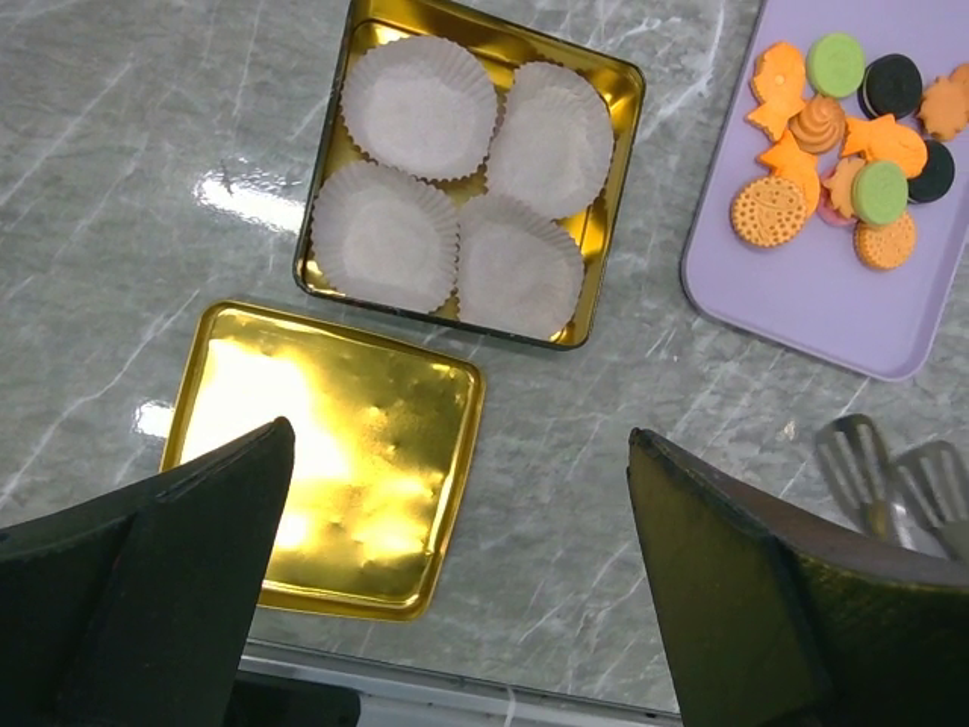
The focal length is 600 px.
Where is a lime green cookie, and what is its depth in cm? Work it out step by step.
Location: (836, 59)
Opposite edges: (832, 34), (839, 97)
Size in the image = sqrt((839 - 832)^2 + (97 - 34)^2) = 63 px
Real size: about 4.4 cm
Distance = focal length * real size / size in the image = 600 * 4.4 / 63 = 41.9 cm
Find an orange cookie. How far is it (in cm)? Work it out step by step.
Location: (768, 211)
Opposite edges: (743, 238), (795, 186)
Size in the image = sqrt((795 - 743)^2 + (238 - 186)^2) = 74 px
Real size: about 4.7 cm
Distance = focal length * real size / size in the image = 600 * 4.7 / 74 = 38.1 cm
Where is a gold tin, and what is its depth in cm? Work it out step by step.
Location: (382, 409)
Opposite edges: (279, 608), (349, 328)
Size in the image = sqrt((349 - 279)^2 + (608 - 328)^2) = 289 px
Real size: about 17.9 cm
Distance = focal length * real size / size in the image = 600 * 17.9 / 289 = 37.2 cm
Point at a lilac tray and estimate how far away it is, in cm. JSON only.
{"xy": [806, 294], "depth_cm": 43.5}
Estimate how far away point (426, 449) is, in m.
0.38
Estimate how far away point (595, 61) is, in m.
0.34
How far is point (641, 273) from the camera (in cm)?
40.8
